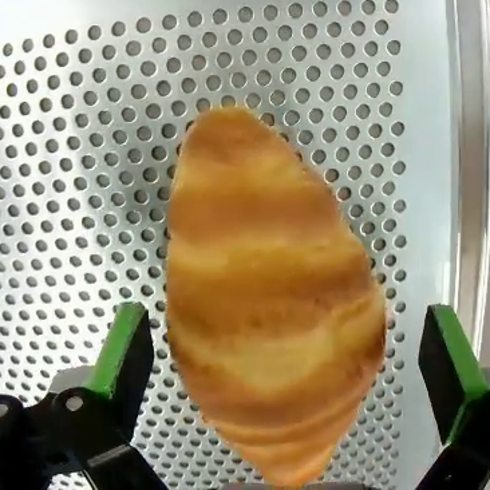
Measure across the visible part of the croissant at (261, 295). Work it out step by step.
True size ≈ 6.2 cm
Endpoints: (168, 295), (383, 295)
Apparent size = 383 - 168 = 215 px
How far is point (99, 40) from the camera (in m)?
0.146
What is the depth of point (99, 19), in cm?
14.4
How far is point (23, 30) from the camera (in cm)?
14.1
